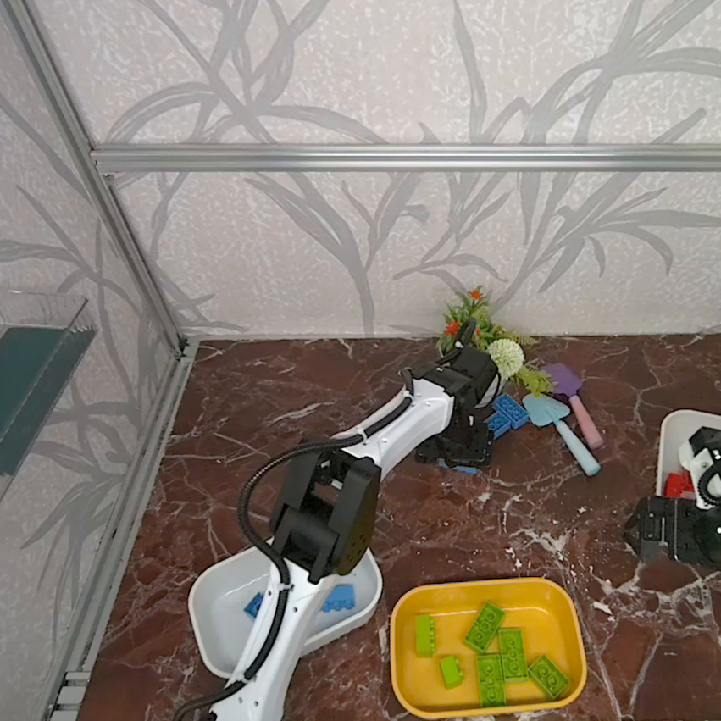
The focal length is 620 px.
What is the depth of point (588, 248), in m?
1.124
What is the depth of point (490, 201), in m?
1.050
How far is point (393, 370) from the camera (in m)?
1.189
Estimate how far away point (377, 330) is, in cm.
126.5
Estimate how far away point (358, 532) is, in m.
0.621
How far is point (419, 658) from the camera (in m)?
0.845
